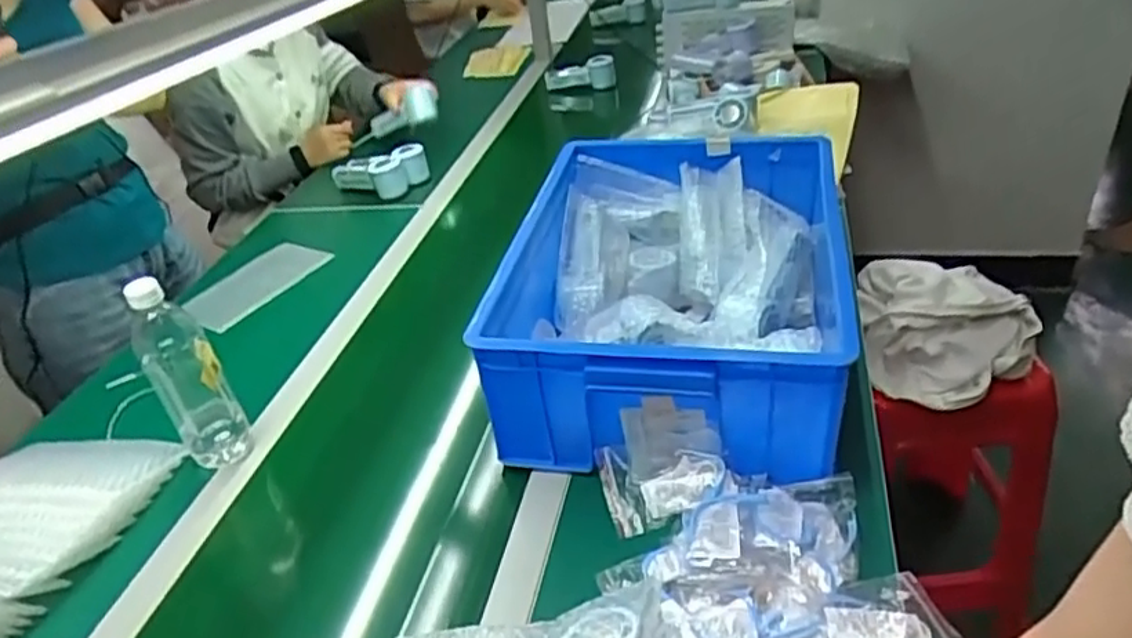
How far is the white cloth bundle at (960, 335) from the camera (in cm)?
113.2
